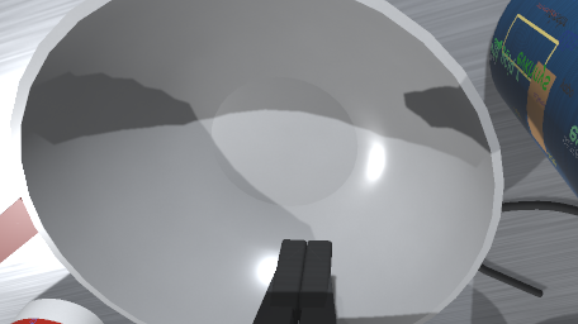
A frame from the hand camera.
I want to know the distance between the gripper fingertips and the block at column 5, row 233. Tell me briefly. From the end effector fingertips to the block at column 5, row 233 it is 17.7 centimeters.
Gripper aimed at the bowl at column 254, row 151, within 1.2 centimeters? no
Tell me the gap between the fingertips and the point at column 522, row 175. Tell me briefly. Measured at the fingertips, my distance to the point at column 522, row 175 is 12.3 centimeters.
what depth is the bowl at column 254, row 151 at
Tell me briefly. Measured from the camera, the bowl at column 254, row 151 is 19.8 centimeters away.
